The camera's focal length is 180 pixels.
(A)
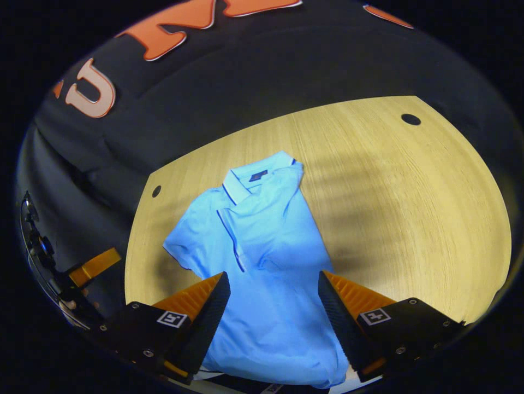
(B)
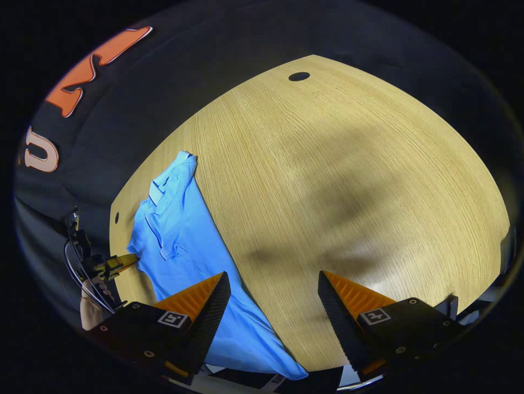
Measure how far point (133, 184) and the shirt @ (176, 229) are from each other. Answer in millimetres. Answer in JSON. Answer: {"result_mm": 418}
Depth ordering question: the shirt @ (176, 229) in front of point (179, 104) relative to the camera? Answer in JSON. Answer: {"result": true}
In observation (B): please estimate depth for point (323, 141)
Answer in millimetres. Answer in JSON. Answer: {"result_mm": 231}
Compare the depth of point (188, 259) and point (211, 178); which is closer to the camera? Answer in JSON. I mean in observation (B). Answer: {"result": "point (188, 259)"}
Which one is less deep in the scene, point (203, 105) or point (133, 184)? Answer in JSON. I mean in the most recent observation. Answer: {"result": "point (203, 105)"}
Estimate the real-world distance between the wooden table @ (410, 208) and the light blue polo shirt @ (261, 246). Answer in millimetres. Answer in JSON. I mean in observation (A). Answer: {"result_mm": 267}
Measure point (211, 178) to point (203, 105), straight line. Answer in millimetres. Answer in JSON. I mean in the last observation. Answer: {"result_mm": 337}
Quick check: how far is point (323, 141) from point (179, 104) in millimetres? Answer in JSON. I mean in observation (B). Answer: {"result_mm": 443}
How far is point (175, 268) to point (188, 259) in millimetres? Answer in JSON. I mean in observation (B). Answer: {"result_mm": 53}
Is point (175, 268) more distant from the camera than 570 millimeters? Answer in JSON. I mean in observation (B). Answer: {"result": false}
